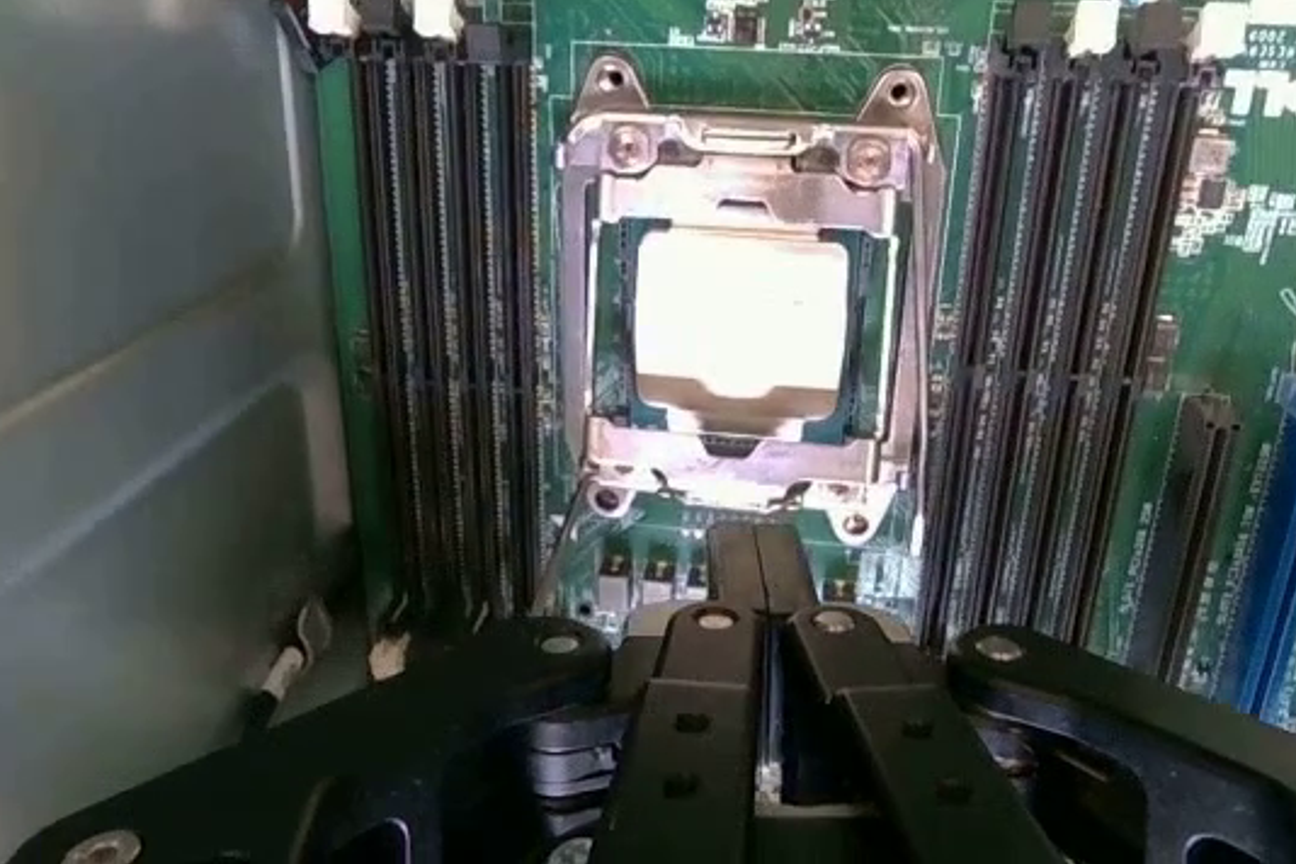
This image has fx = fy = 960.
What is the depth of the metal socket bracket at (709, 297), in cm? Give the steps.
Actual size ≈ 7.8 cm
Edges: (558, 291), (931, 306)
Apparent size = sqrt((931 - 558)^2 + (306 - 291)^2) = 373 px
Distance from the camera = focal length * actual size / apparent size = 960 * 7.8 / 373 = 20.1 cm
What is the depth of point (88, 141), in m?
0.14
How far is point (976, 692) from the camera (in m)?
0.10
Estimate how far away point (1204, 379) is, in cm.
19.3
